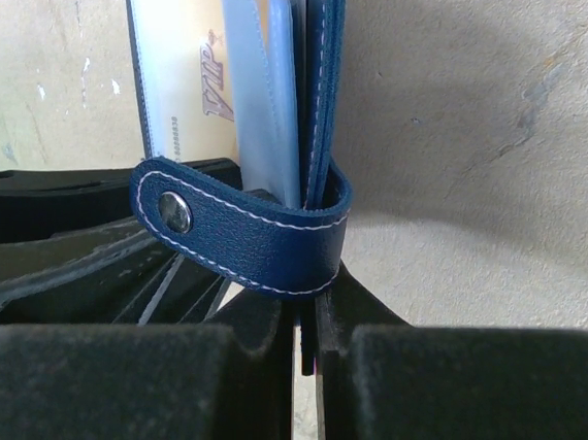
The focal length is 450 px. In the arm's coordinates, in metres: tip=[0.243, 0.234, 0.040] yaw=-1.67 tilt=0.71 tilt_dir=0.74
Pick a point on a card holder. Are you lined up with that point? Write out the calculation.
Card holder: at (267, 243)
Spot straight below the gripper: (350, 209)
Error right in the image ≈ 0.024 m, after correcting for the viewing angle (in raw pixels, the point is left of the landing spot)
Error up in the image ≈ 0.034 m, after correcting for the viewing angle (in raw pixels, the point is below the landing spot)
Image right, in the arm's axes = (cos(yaw), sin(yaw)) = (cos(-1.67), sin(-1.67)) = (-0.099, -0.995)
Image up, in the arm's axes = (-sin(yaw), cos(yaw)) = (0.995, -0.099)
Move = error right × image right + error up × image up = 0.024 × (-0.099, -0.995) + 0.034 × (0.995, -0.099) = (0.031, -0.027) m
Target = tip + move = (0.243, 0.234) + (0.031, -0.027) = (0.274, 0.207) m
Distance to move = √(0.031² + (-0.027)²) = 0.041 m
Lined up (within 0.02 m)? 0.041 ≥ 0.02, so no
